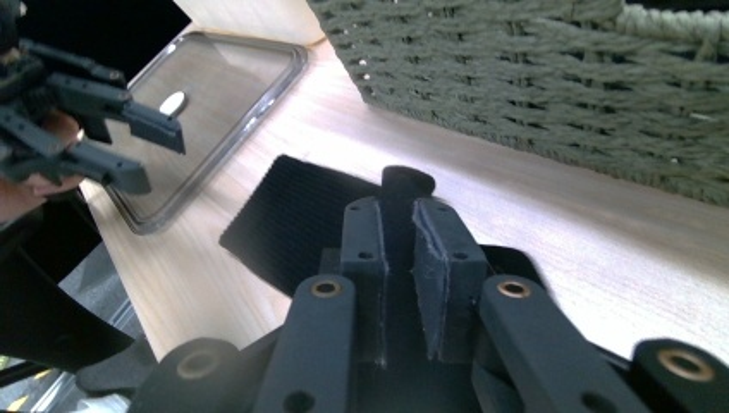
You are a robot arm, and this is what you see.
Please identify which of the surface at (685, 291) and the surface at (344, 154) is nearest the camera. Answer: The surface at (685, 291) is in front.
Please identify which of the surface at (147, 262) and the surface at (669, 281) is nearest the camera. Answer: The surface at (669, 281) is in front.
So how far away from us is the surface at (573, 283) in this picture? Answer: That's 13.8 cm.
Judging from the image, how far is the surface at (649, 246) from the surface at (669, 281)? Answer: About 1.3 cm, straight-line.
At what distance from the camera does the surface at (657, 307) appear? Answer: 12.4 cm, roughly.
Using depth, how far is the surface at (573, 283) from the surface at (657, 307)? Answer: My estimate is 2.5 cm.
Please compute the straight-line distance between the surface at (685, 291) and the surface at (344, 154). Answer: Roughly 17.3 cm.
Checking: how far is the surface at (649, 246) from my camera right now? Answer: About 13.3 cm from the camera.
